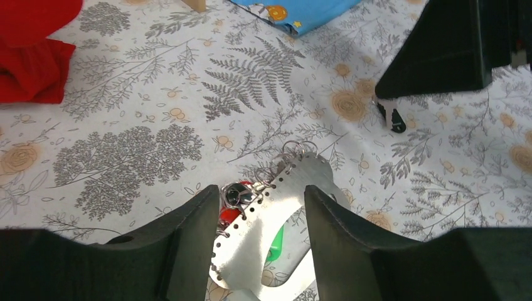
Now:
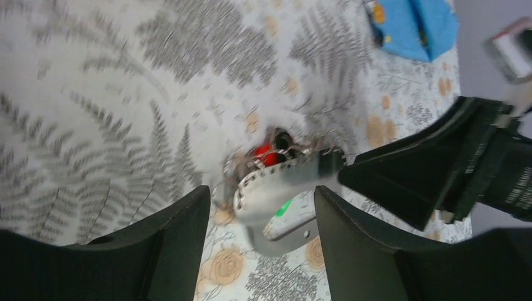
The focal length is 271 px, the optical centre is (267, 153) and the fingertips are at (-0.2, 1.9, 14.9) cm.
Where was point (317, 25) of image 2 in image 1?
[221, 74]
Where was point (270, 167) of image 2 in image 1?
[231, 224]
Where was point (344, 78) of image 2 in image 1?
[277, 89]
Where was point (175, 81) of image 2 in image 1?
[121, 215]
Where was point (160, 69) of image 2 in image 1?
[106, 216]
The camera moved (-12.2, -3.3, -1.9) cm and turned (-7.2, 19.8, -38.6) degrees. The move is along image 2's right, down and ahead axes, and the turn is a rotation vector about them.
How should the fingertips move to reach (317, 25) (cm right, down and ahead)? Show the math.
In image 1: (221, 74)
Lens distortion: small
With the camera's turn undone = (221, 74) rotated by (7.2, -19.8, 38.6) degrees = (201, -18)
Parallax in x = 201 - 317 = -116 px
Pixels from centre = 201 - 267 = -66 px
Depth = (focal length × move right - pixels from centre × move ahead) / parallax = (271 × (-12.2) - (-66) × (-1.9)) / (-116) = (-3306.2 - 125.4) / (-116) = -3431.6 / (-116) = 29.6 cm
Right of the camera ≈ 5.6 cm
Down from the camera ≈ -14.2 cm
From the fingertips = (right, down, depth) - fingertips = (5.6, -14.2, 29.6) - (-0.2, 1.9, 14.9) = (5.8, -16.1, 14.7) cm
Is that point where the fingertips would close? no
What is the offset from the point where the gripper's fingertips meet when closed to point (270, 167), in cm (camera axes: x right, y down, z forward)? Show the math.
In image 1: (231, 224)
Lens distortion: small
With the camera's turn undone = (231, 224) rotated by (7.2, -19.8, 38.6) degrees = (104, 123)
Parallax in x = 104 - 270 = -166 px
Pixels from centre = 104 - 267 = -163 px
Depth = (focal length × move right - pixels from centre × move ahead) / parallax = (271 × (-12.2) - (-163) × (-1.9)) / (-166) = (-3306.2 - 309.7) / (-166) = -3615.9 / (-166) = 21.8 cm
Right of the camera = (x - centre x) × depth / focal length = (270 - 267) × 21.8 / 271 = 0.2 cm
Down from the camera = (y - centre y) × depth / focal length = (167 - 153) × 21.8 / 271 = 1.1 cm
From the fingertips = (right, down, depth) - fingertips = (0.2, 1.1, 21.8) - (-0.2, 1.9, 14.9) = (0.4, -0.8, 6.9) cm
Is that point where the fingertips would close? no
